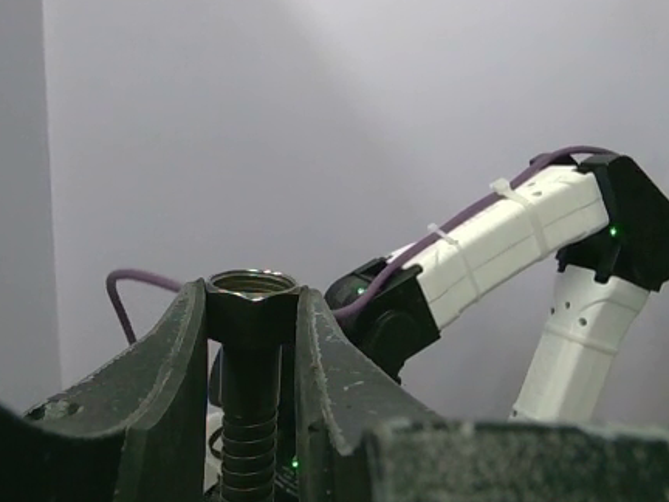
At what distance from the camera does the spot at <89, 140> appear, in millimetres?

958

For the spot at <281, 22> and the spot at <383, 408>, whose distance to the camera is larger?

spot at <281, 22>

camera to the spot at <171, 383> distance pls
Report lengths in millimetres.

85

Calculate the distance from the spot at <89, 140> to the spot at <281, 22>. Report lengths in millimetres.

371

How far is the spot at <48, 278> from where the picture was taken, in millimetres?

1008

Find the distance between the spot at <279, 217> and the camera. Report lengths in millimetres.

902

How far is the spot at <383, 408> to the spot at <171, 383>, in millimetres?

30

